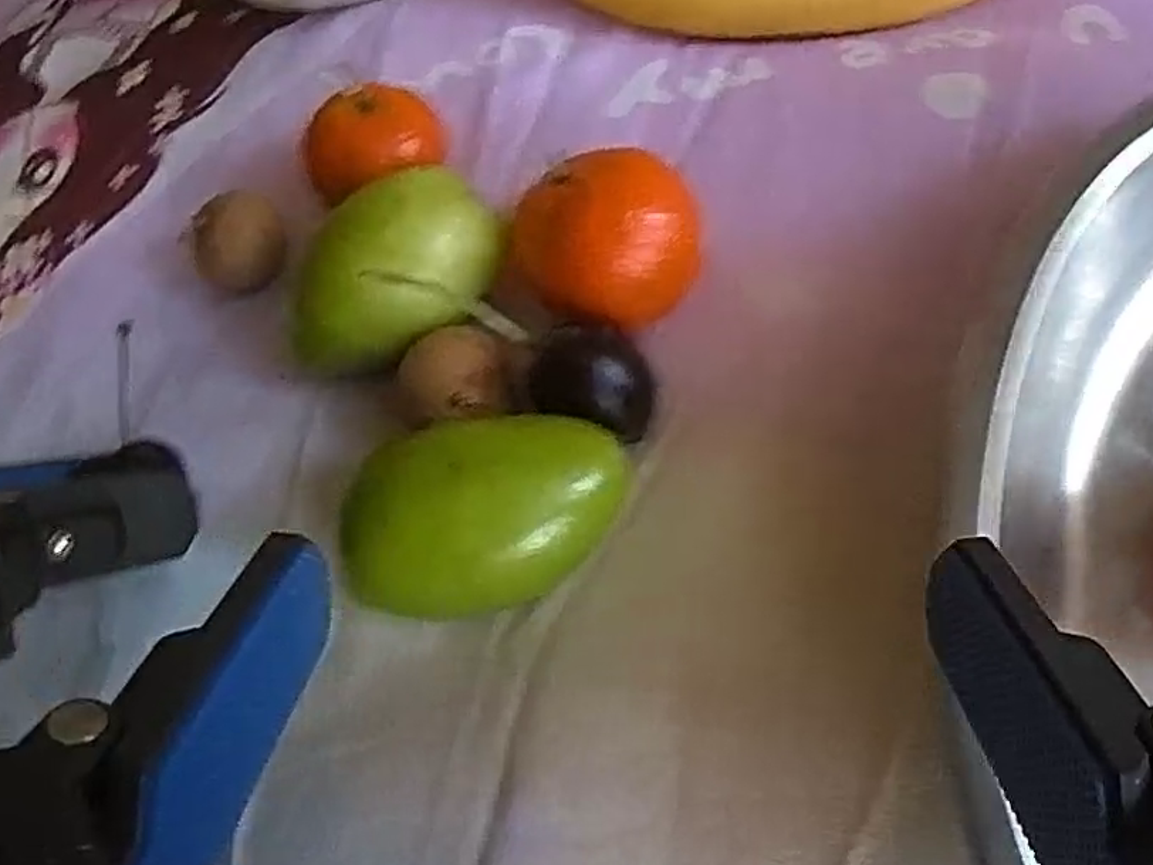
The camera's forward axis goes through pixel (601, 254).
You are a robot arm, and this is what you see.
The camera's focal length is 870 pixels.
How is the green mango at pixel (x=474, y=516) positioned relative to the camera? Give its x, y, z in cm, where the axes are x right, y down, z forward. -2.5, 3.7, 14.7
